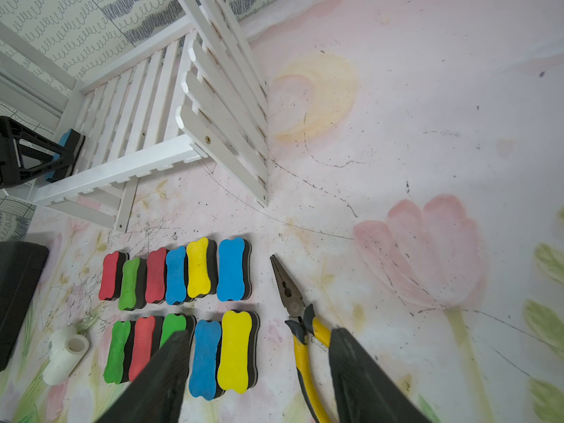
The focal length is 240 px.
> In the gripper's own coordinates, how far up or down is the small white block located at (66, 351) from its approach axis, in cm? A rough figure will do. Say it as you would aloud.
down twenty-five centimetres
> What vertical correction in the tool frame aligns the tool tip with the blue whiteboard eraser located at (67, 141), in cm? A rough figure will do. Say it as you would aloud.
up two centimetres
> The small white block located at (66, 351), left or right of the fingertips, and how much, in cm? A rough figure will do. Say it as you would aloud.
left twenty-eight centimetres
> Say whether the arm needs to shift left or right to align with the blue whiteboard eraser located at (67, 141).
left
